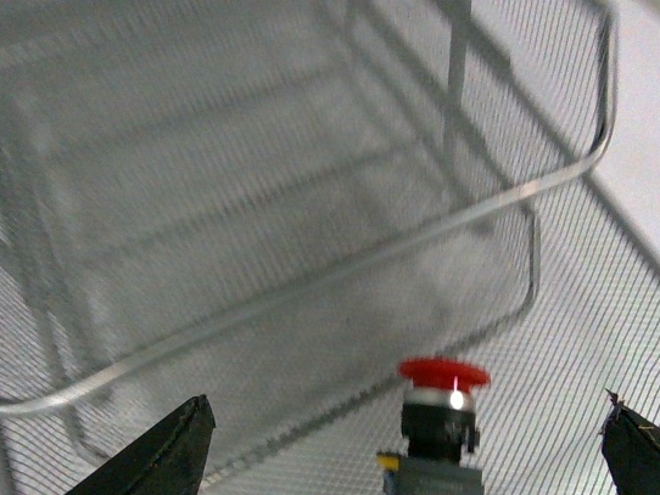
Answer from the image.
Q: I need to center on the button near 438,488. Shift left or right?
A: Right
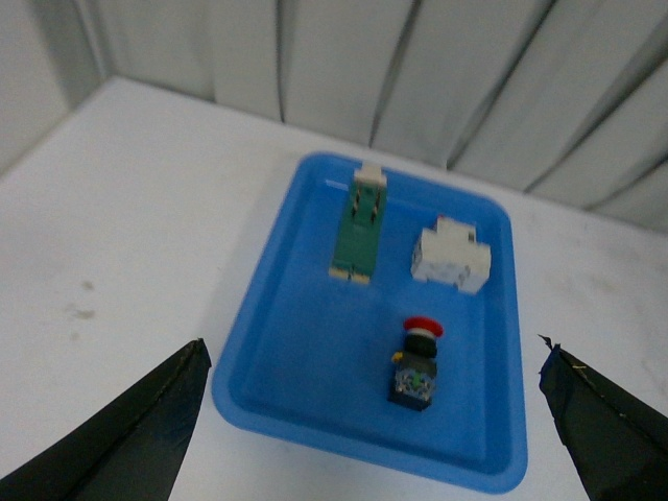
Q: I need to center on the button near 418,364. Shift left or right?
A: Right
